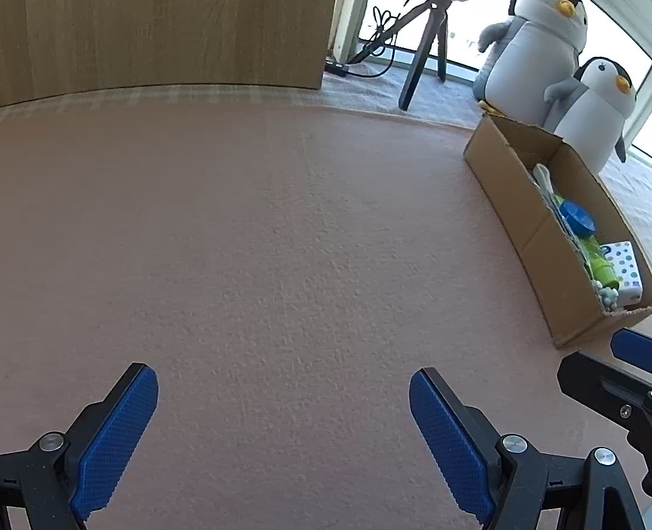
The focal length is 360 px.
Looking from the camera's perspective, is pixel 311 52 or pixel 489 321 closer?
pixel 489 321

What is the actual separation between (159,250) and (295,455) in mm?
163

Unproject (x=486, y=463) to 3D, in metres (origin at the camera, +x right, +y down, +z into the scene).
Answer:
(0.038, 0.044, 0.067)

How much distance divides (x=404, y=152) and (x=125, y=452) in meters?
0.367

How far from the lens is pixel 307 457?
17.8cm

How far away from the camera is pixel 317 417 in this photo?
0.193 metres

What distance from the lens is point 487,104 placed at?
20.69 inches

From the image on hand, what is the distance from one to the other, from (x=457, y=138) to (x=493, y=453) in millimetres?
429

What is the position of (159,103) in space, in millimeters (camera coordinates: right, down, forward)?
(-180, -181, 336)

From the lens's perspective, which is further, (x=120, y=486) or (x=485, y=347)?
(x=485, y=347)

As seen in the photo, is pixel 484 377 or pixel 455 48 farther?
pixel 455 48

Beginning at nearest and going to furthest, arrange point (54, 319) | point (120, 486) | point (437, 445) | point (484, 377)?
point (437, 445), point (120, 486), point (54, 319), point (484, 377)

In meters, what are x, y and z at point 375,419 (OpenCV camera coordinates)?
(0.031, 0.092, 0.200)

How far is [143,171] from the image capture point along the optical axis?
27.2 cm

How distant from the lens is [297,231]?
10.61 inches

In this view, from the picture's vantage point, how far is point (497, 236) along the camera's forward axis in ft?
1.067

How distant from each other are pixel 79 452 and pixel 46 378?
0.155 metres

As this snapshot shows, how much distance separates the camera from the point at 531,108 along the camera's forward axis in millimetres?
474

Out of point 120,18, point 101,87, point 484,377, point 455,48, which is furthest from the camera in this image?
point 455,48

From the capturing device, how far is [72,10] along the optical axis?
9.91 inches

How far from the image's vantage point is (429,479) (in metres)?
0.183

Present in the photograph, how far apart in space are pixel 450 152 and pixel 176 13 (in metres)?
0.356

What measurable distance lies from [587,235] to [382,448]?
0.305m
